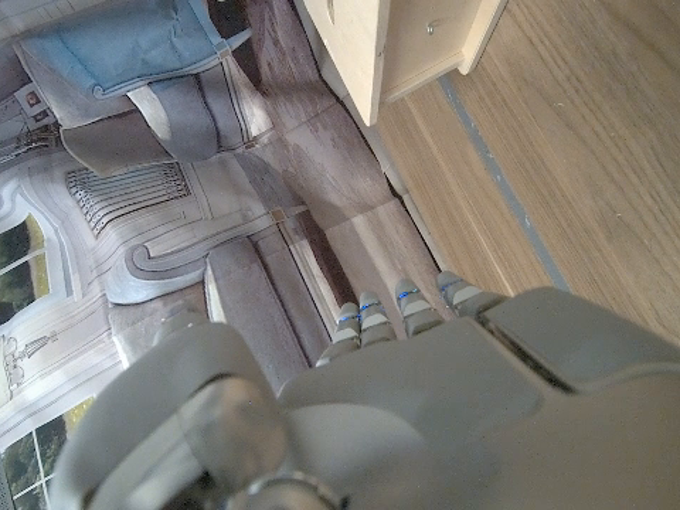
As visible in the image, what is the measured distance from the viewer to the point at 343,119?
65.0 centimetres

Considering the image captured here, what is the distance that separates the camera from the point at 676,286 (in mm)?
214

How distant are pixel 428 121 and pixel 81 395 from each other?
64.4cm

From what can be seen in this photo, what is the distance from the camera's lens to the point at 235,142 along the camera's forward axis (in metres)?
0.644

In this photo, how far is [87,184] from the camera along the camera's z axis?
1.742 feet

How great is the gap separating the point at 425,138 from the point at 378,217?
163 mm

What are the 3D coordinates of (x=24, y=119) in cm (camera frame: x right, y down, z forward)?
(-64.8, -25.4, 61.8)

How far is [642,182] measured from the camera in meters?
0.208

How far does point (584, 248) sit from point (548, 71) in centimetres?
13.1

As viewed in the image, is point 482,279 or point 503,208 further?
point 482,279

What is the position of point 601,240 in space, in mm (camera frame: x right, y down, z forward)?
(198, -9, 253)

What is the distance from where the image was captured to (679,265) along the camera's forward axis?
207mm

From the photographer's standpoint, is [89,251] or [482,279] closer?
[482,279]

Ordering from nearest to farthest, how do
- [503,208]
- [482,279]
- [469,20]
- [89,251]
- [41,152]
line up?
1. [469,20]
2. [503,208]
3. [482,279]
4. [89,251]
5. [41,152]

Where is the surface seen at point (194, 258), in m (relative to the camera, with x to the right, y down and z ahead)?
(-0.238, 0.006, 0.498)

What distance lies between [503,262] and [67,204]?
69.9 centimetres

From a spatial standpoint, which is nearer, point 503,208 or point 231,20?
point 503,208

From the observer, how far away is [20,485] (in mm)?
465

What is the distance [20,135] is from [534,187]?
893mm

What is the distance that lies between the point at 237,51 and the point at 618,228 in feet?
2.177

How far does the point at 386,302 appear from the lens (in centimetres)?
53.0

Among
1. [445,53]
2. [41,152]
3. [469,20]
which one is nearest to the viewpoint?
[469,20]

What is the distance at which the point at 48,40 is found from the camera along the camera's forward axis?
0.592 metres
